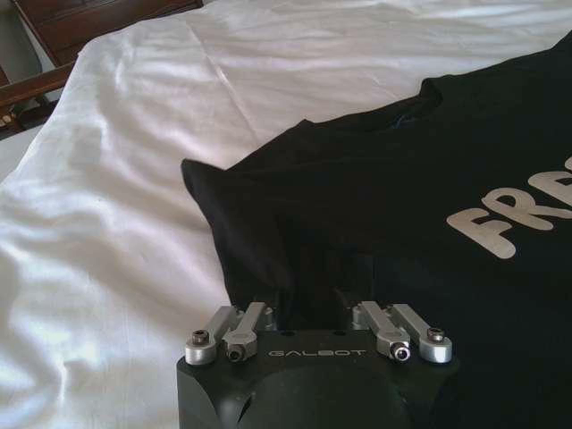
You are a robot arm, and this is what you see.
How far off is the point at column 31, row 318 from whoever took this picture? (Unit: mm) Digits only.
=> 264
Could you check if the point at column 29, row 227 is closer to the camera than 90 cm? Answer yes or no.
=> yes
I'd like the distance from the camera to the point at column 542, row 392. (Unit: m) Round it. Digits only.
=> 0.16
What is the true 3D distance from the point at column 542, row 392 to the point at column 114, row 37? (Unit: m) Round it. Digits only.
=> 1.38
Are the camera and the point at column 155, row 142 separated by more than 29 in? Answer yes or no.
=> no
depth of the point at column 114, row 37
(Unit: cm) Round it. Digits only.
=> 115
